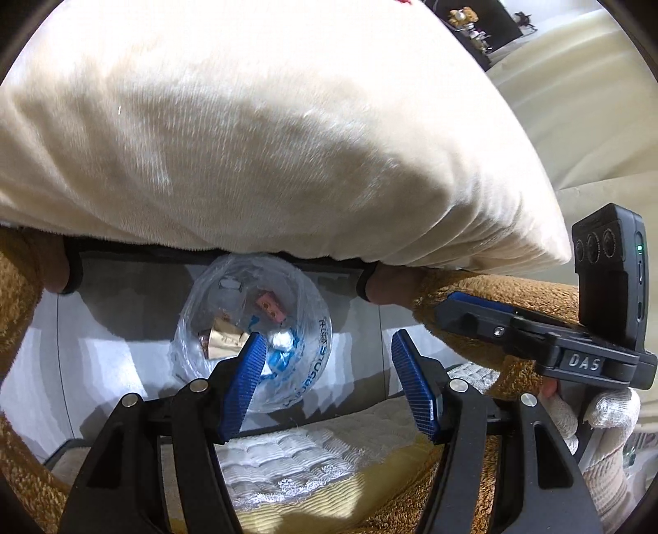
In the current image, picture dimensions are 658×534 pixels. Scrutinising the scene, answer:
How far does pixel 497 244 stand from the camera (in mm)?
253

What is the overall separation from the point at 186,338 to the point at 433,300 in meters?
0.38

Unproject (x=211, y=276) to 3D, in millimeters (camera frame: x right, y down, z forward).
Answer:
(-171, 4, 340)

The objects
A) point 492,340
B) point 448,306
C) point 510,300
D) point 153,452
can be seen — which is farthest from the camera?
point 510,300

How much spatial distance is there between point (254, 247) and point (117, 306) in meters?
0.38

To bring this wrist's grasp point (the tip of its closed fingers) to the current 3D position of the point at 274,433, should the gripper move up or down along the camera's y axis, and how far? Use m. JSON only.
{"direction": "down", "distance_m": 0.235}

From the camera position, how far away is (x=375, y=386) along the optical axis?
617 millimetres

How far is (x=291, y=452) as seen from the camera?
30.4 centimetres

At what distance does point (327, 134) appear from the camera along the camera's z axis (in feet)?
0.32

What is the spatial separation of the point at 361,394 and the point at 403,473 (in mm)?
368

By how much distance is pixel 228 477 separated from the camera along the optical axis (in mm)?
215

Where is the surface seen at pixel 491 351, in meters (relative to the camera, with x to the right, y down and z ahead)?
(0.220, 0.105, 0.285)

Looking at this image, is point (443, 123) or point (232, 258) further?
point (232, 258)

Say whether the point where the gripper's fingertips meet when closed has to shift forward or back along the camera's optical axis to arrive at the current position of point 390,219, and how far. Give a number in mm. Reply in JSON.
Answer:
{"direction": "forward", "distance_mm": 39}

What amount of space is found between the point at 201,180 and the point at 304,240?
100 mm

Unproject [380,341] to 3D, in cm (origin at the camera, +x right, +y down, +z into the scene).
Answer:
(13.3, 17.9, 65.5)

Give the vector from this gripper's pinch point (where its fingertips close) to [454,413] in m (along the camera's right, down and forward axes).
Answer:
(0.041, 0.011, -0.063)

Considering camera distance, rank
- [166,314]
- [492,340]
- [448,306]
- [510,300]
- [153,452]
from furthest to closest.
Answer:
[166,314] → [510,300] → [448,306] → [492,340] → [153,452]

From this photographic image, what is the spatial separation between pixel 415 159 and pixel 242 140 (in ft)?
0.29

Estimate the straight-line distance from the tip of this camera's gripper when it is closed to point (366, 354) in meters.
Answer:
0.53

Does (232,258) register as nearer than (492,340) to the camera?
No

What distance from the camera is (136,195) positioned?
9.6cm

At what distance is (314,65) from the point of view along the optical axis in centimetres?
8.3

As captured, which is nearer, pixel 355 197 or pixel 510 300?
pixel 355 197

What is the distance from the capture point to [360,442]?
1.033ft

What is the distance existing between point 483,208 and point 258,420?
1.698ft

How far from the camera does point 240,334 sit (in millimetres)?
436
